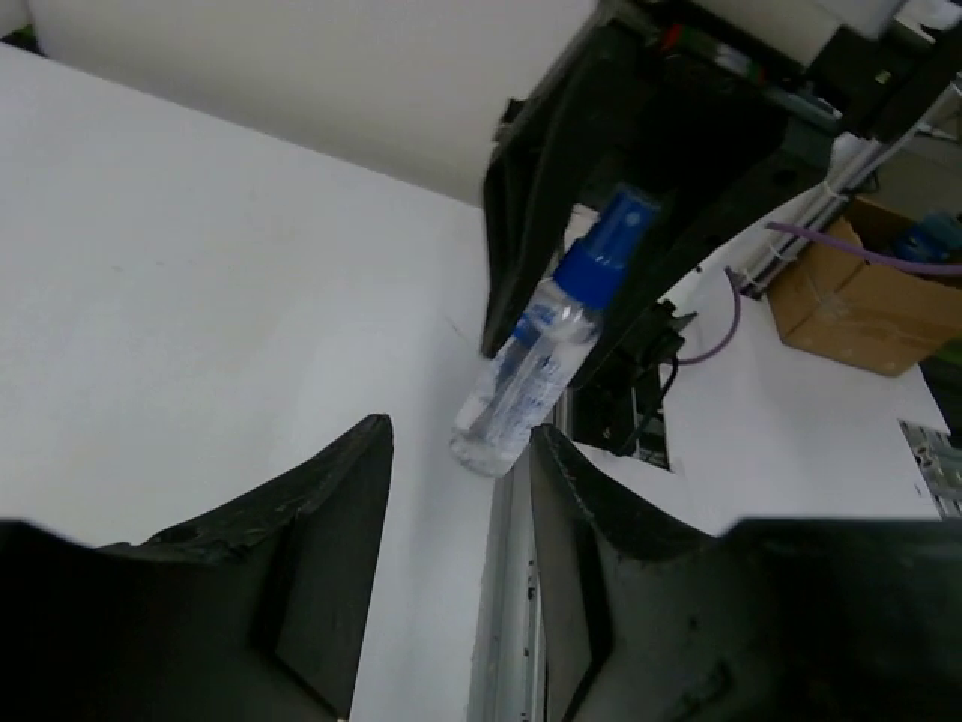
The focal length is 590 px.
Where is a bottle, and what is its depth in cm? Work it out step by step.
Position in the image: (534, 363)
Endpoints: (468, 467), (641, 198)
Span in the image = √((641 − 468)² + (467 − 198)²) = 320 px
Physical span ≈ 12.8 cm
Depth = focal length × physical span ÷ span in the image = 590 × 12.8 ÷ 320 = 23.6 cm
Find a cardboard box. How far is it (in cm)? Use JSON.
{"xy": [865, 309], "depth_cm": 77.0}
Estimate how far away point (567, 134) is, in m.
0.175
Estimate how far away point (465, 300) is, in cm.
69.0
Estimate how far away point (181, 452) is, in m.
0.476
